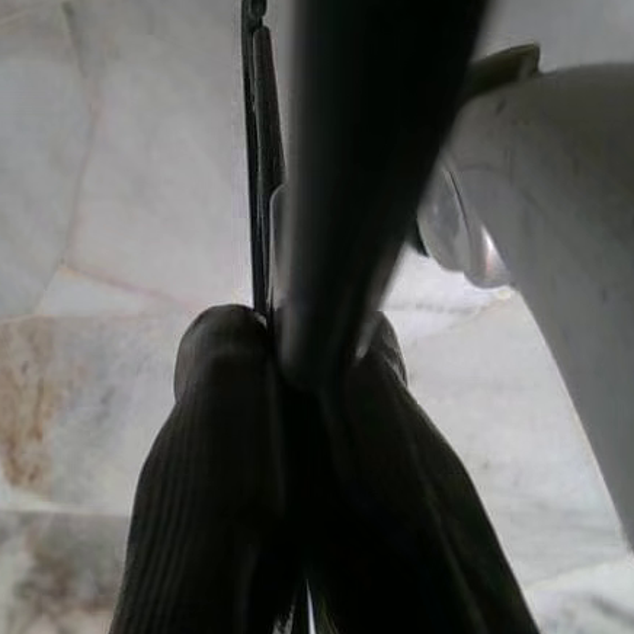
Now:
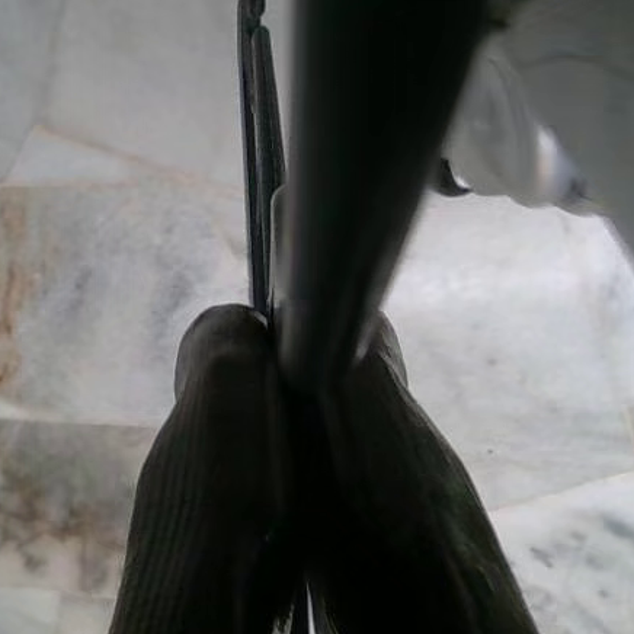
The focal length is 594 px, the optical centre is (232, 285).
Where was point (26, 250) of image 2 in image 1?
[54, 370]
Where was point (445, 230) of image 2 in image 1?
[440, 362]
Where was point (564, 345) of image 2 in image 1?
[553, 453]
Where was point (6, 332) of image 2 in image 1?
[37, 438]
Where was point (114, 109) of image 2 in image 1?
[133, 255]
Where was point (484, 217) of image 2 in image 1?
[476, 352]
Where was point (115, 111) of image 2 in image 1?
[134, 257]
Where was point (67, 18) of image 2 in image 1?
[88, 178]
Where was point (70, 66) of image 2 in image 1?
[92, 218]
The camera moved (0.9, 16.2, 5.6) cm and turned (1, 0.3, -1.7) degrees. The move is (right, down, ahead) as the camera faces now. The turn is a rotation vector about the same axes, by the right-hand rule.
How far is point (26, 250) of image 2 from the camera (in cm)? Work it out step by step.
In image 1: (54, 370)
Lens distortion: small
Without the rotation = (54, 370) rotated by (-1, -0.3, 1.7) degrees = (48, 375)
Disparity in y = 375 - 250 = 125 px
Pixels from centre = 375 - 285 = 90 px
Depth = (focal length * move down - pixels from centre * move ahead) / disparity = (594 * 16.2 - 90 * 5.6) / 125 = (9622.8 - 504) / 125 = 9118.8 / 125 = 73.0 cm
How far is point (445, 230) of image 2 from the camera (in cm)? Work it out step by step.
In image 1: (440, 362)
Lens distortion: small
Without the rotation = (440, 362) rotated by (-1, -0.3, 1.7) degrees = (435, 379)
Disparity in y = 379 - 230 = 149 px
Pixels from centre = 379 - 285 = 94 px
Depth = (focal length * move down - pixels from centre * move ahead) / disparity = (594 * 16.2 - 94 * 5.6) / 149 = (9622.8 - 526.4) / 149 = 9096.4 / 149 = 61.0 cm
